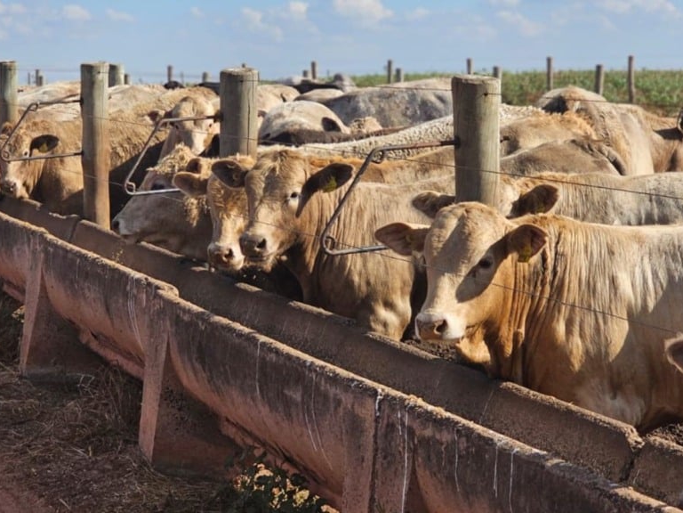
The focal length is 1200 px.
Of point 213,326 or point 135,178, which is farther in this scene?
point 135,178

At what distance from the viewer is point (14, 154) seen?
37.4ft

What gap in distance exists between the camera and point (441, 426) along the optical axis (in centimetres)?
422

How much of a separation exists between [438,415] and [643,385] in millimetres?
1724

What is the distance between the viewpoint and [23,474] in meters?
6.44

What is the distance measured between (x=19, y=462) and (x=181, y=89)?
825cm

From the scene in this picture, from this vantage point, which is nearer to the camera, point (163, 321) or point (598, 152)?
point (163, 321)

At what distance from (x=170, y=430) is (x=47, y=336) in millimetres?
1999

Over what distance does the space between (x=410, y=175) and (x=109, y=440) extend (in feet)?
9.67

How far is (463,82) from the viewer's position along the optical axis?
5865 millimetres

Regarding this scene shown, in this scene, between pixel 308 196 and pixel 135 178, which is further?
pixel 135 178

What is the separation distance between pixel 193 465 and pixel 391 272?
1.82 meters

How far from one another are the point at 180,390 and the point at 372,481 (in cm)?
196

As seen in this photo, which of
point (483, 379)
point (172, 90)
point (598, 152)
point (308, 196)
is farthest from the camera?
point (172, 90)

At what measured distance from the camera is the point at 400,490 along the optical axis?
441 cm

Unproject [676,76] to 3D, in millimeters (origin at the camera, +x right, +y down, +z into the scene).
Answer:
(12732, -6852, 46168)

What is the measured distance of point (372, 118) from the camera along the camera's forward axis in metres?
14.9

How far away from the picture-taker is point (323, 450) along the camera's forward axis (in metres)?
4.92

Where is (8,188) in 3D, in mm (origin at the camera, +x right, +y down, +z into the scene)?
(-3171, -648, 11360)

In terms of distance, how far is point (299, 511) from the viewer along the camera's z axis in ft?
16.9

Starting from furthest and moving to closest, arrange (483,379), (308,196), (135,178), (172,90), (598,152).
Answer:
(172,90) > (135,178) > (598,152) > (308,196) > (483,379)

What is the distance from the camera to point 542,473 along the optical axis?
3.82 m

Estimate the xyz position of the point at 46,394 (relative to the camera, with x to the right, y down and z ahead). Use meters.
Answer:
(-1.90, 0.89, 7.70)
